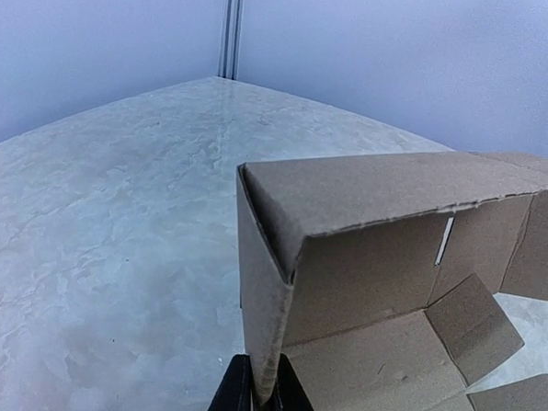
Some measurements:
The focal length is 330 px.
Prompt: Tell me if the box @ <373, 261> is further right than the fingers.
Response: Yes.

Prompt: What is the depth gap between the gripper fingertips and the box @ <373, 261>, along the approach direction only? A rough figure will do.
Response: 0.06 m.

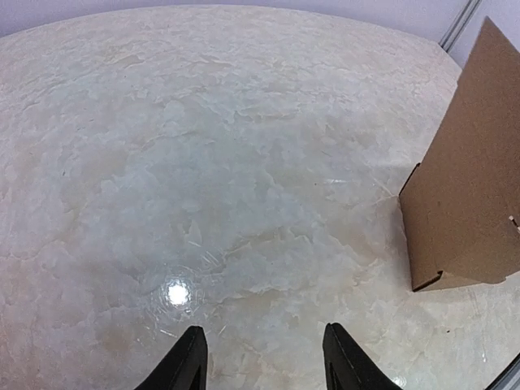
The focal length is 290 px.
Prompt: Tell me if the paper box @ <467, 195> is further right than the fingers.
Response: Yes.

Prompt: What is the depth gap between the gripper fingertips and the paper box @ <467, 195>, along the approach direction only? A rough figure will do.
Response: 0.09 m.

